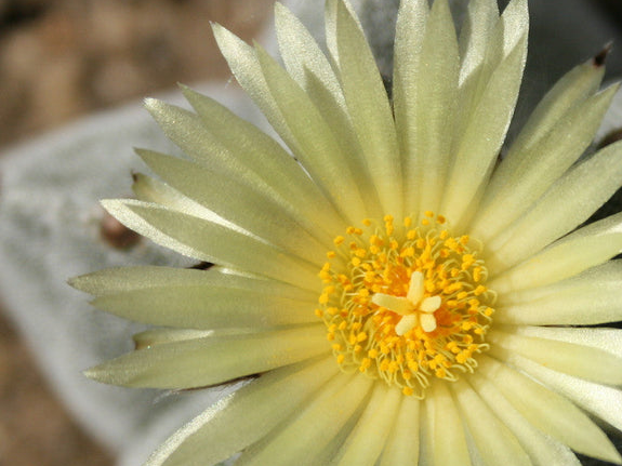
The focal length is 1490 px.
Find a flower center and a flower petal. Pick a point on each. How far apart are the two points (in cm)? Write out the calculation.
Flower center: at (406, 302), depth ~ 11.7 cm
Flower petal: at (197, 297), depth ~ 10.7 cm
Gap in the image plane ~ 1.5 cm
Depth gap = 11.7 - 10.7 = 1.0 cm
Straight-line distance = sqrt(gap in the image plane**2 + depth gap**2) = sqrt(1.5**2 + 1.0**2) = 1.8 cm
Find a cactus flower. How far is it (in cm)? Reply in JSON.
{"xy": [404, 301], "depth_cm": 11.7}
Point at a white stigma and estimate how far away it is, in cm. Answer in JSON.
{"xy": [411, 306], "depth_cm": 11.8}
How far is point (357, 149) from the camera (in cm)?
11.5
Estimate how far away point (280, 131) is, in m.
0.112
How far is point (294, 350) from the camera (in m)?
0.114
